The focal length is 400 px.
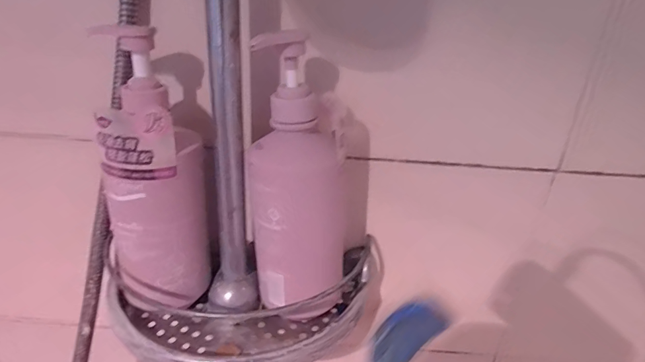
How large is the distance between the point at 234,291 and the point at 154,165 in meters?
0.144

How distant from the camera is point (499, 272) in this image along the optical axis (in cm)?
45.4

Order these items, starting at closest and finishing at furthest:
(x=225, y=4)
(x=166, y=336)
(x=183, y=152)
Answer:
(x=225, y=4) < (x=183, y=152) < (x=166, y=336)

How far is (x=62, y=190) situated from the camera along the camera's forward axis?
22.39 inches

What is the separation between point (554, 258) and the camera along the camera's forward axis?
447 mm

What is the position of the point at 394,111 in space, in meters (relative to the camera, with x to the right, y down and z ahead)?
(0.079, -0.077, 0.441)

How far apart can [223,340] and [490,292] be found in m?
0.302

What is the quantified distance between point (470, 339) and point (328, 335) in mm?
226

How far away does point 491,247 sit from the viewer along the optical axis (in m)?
0.444

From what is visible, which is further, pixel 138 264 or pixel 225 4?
pixel 138 264

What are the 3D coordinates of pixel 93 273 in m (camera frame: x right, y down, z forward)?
(-0.222, 0.090, 0.388)

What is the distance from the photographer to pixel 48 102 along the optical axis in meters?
0.521

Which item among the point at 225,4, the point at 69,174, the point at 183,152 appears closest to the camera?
the point at 225,4

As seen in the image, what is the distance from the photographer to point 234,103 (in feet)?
1.036

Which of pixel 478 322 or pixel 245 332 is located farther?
pixel 478 322

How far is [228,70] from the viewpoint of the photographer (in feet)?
0.991

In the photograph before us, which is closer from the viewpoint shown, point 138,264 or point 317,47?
point 138,264

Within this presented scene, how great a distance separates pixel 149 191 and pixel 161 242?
0.049m

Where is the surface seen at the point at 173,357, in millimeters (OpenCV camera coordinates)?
(-121, 143, 324)

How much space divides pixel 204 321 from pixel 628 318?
47.9cm

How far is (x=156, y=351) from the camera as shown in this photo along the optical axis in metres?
0.325

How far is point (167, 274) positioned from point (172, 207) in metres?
0.066

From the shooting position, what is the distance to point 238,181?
0.345 m
